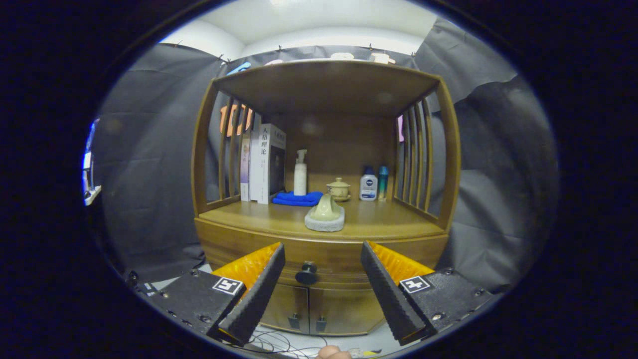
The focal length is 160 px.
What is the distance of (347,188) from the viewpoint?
0.52 m

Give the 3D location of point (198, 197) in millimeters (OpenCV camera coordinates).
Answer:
(-286, 42, 280)

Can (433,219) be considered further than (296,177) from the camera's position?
No

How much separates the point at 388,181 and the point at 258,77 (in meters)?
0.58

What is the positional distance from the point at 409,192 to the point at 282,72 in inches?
19.84

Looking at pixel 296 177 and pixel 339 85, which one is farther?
pixel 296 177

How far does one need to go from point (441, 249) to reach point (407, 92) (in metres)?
0.44

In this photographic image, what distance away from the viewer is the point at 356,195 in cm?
58.8

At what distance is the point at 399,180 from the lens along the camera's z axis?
529 millimetres

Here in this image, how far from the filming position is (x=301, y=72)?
281mm

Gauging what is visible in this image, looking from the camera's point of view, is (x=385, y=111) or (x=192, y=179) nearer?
(x=192, y=179)

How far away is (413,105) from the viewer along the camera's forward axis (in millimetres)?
380

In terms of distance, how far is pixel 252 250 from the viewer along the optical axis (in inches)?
10.17

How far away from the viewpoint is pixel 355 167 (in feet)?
1.91

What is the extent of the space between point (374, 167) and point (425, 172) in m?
0.23

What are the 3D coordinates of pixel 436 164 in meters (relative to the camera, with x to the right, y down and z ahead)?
(0.646, -0.113, 0.742)

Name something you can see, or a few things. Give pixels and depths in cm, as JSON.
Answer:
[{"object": "white pump bottle", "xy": [300, 173], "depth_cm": 55.0}, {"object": "blue cloth", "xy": [298, 199], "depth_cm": 46.0}, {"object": "scrub brush", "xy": [325, 215], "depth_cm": 27.7}, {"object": "lidded tea cup", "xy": [338, 189], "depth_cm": 51.2}, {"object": "countertop stand books", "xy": [264, 162], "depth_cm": 44.0}, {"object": "shut drawer", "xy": [329, 254], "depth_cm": 24.6}]

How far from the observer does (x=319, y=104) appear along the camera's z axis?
47.9cm
